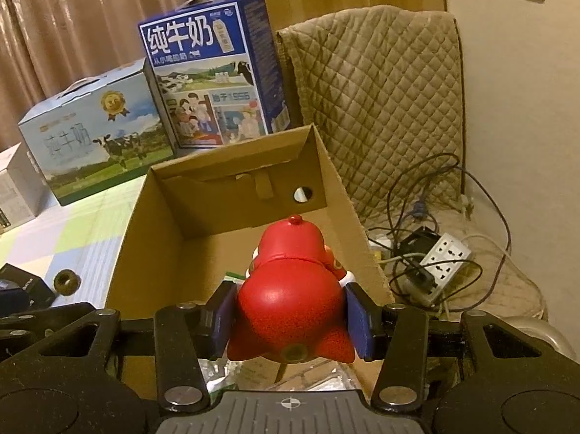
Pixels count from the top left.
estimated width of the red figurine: 36 mm
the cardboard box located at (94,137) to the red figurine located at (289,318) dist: 631 mm
